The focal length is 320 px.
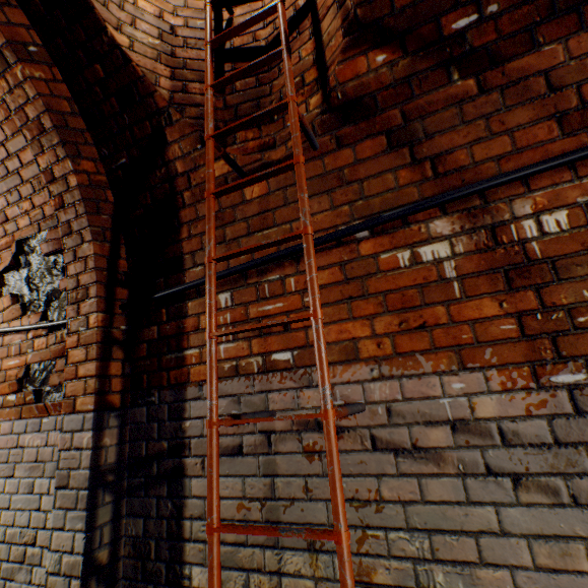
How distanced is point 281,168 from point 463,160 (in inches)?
31.1

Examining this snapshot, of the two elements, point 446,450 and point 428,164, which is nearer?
point 446,450

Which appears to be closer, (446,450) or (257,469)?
(446,450)

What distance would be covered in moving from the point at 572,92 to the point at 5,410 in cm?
376

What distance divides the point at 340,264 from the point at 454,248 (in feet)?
1.62

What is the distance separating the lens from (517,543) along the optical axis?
3.59 feet

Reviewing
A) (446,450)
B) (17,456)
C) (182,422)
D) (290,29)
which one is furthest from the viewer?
(17,456)

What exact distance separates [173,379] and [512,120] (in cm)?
204

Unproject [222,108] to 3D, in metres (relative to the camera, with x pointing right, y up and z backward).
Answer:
(-0.42, 1.09, -1.92)

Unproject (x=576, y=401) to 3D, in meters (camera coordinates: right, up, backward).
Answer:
(0.97, -0.37, -1.12)

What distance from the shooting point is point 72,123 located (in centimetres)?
196

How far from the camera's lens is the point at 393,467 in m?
1.29

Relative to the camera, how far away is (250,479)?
4.98 feet

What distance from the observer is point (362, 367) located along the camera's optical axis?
56.4 inches

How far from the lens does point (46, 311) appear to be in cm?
237

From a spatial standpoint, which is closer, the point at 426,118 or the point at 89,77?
the point at 426,118

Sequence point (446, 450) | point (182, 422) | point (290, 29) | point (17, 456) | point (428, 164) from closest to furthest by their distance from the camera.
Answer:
1. point (446, 450)
2. point (428, 164)
3. point (182, 422)
4. point (290, 29)
5. point (17, 456)

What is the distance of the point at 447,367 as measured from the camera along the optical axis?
1299 millimetres

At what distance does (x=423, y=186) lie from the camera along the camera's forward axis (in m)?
1.45

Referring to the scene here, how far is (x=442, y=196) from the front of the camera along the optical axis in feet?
4.47

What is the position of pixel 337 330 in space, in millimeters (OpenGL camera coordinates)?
(203, -170, -1508)

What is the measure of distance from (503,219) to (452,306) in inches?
15.9

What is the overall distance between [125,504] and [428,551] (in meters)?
1.53
